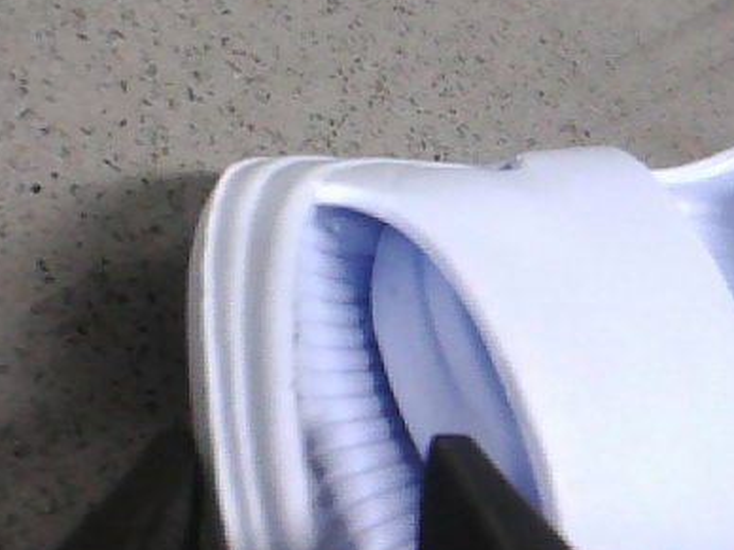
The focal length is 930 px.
Lining the jaws up with the slipper near (644, 337) requires a translation of 5.5 centimetres to the right and 0.1 centimetres up.
